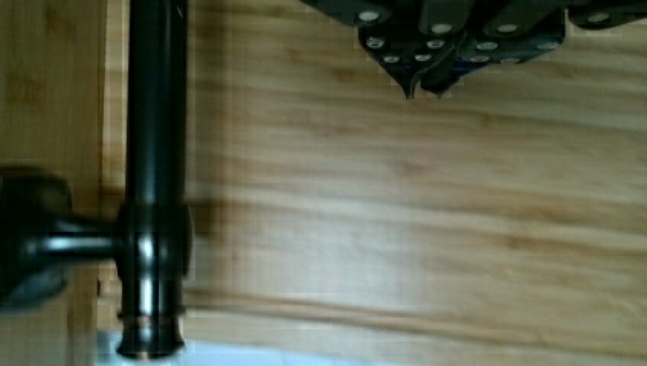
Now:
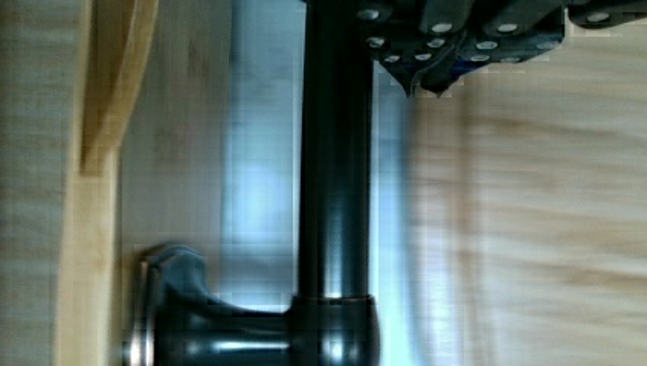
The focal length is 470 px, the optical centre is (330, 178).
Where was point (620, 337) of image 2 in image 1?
hidden
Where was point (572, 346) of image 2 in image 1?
hidden
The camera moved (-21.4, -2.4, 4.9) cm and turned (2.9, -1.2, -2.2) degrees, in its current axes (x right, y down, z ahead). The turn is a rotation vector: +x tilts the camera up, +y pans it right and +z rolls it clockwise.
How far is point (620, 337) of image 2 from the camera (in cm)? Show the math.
In image 1: hidden, so can't triangulate
Depth by eye: about 19.7 cm
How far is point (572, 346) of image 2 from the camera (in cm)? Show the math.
In image 1: hidden, so can't triangulate
Depth by eye: about 19.9 cm
